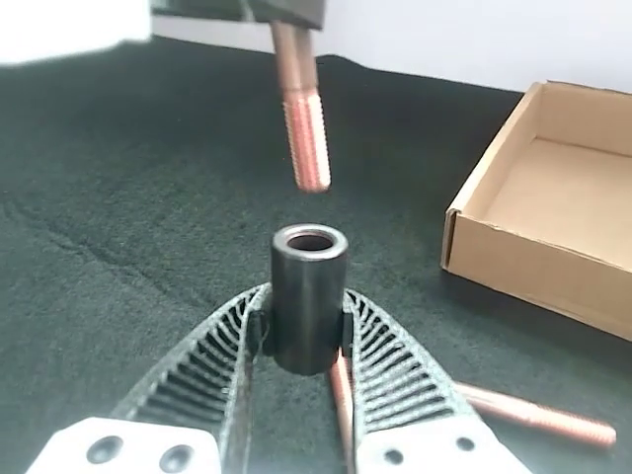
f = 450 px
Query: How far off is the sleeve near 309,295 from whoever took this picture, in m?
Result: 0.109 meters
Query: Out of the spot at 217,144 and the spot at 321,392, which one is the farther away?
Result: the spot at 217,144
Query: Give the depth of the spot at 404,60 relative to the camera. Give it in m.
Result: 0.431 meters
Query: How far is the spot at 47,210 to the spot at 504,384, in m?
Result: 0.311 meters
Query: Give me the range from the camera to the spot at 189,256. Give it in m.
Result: 0.269 meters
